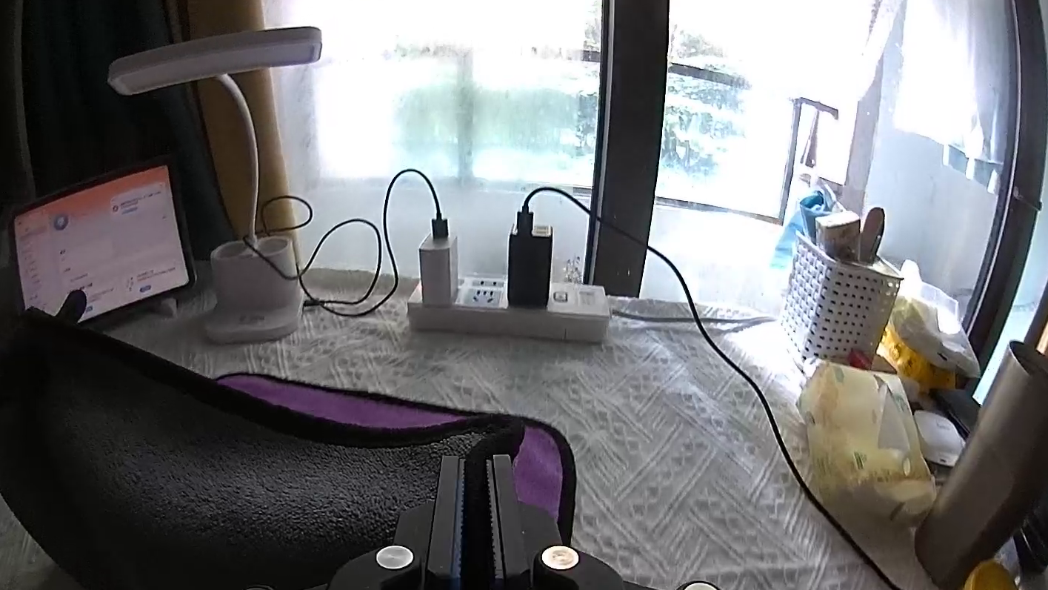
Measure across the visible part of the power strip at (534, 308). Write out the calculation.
Actual size ≈ 18.8 cm
Edges: (408, 300), (610, 314)
Size in pixels = sqrt((610 - 408)^2 + (314 - 300)^2) = 202 px
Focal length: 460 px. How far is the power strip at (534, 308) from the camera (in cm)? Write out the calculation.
Distance = focal length * actual size / size in pixels = 460 * 18.8 / 202 = 42.8 cm
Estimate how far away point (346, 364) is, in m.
0.38
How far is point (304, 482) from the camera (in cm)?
12.7
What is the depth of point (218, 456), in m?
0.13
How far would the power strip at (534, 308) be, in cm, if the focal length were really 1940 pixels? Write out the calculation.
Distance = focal length * actual size / size in pixels = 1940 * 18.8 / 202 = 180.6 cm
